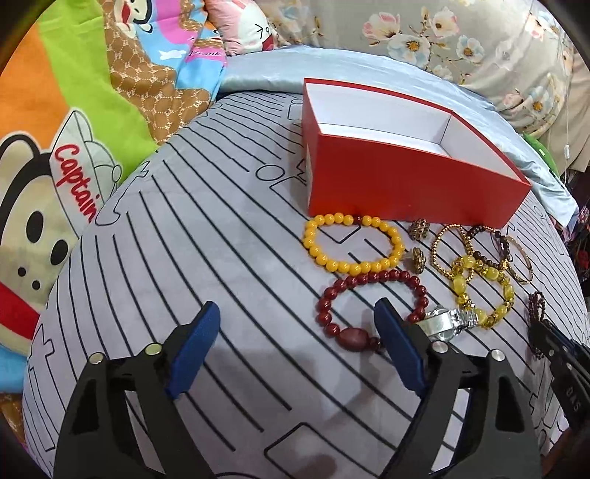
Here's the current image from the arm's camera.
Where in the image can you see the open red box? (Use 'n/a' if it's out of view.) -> column 387, row 184
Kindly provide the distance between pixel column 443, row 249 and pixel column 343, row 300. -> 10.0cm.
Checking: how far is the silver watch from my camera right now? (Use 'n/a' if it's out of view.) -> 10.4cm.
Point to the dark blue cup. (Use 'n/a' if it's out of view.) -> n/a
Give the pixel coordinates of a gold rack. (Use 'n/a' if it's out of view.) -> n/a
